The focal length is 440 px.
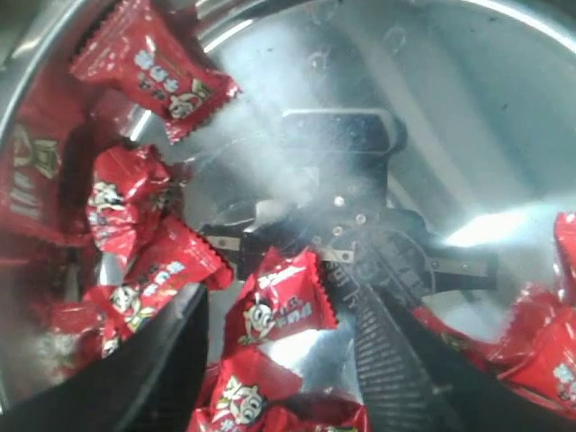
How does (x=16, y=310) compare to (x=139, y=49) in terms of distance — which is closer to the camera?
(x=139, y=49)

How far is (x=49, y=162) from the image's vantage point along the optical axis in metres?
0.136

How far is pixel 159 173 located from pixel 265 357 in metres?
0.072

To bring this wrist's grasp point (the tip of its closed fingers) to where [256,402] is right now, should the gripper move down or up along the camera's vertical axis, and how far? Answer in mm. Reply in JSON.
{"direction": "down", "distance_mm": 33}

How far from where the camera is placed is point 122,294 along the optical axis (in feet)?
0.451

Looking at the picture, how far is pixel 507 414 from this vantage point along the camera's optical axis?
2.50 inches

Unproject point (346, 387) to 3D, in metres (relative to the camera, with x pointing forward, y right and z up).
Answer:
(0.152, 0.020, -0.065)

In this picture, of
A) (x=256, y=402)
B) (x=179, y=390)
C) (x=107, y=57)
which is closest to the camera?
(x=179, y=390)

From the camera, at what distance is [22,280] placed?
14.4 cm

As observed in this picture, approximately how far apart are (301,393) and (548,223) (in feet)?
0.317

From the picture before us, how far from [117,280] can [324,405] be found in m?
0.081

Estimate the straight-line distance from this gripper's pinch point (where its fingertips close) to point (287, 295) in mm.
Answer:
17

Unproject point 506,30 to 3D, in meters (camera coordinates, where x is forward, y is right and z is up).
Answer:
(0.131, 0.064, 0.049)

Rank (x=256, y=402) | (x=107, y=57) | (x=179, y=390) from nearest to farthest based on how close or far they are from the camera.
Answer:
(x=179, y=390), (x=107, y=57), (x=256, y=402)

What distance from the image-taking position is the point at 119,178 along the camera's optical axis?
0.136 m

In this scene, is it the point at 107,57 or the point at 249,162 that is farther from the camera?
the point at 249,162

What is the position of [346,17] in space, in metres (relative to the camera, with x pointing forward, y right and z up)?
(0.136, 0.018, 0.055)

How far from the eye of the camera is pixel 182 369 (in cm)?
9.2

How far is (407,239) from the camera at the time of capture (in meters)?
0.143

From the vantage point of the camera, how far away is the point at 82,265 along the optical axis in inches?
6.06

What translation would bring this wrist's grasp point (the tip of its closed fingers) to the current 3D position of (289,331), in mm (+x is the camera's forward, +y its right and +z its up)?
(19, 1, -10)

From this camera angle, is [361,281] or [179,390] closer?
[179,390]

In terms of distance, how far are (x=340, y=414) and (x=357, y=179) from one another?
78 mm

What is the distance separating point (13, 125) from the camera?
12.1 cm

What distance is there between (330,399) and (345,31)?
0.398 ft

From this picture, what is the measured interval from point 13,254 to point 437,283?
0.436ft

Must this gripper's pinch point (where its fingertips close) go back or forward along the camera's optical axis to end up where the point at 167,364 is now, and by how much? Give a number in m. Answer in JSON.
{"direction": "back", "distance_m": 0.039}
